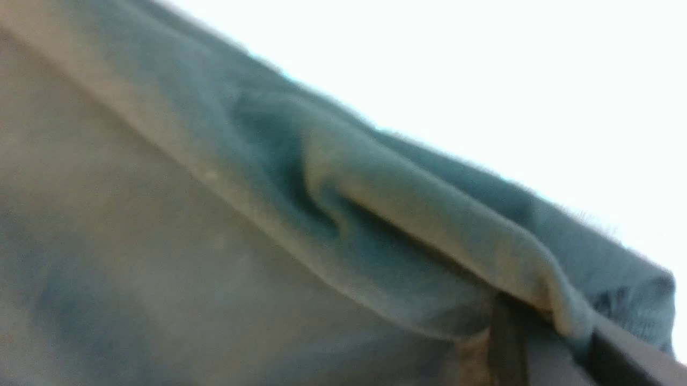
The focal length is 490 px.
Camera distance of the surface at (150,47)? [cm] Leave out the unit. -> 16.0
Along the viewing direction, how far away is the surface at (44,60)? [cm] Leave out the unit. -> 16.7
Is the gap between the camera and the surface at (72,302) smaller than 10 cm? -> no
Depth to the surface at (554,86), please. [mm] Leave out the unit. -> 173
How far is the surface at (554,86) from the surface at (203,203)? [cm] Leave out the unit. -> 13.0
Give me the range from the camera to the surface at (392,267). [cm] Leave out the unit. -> 14.9
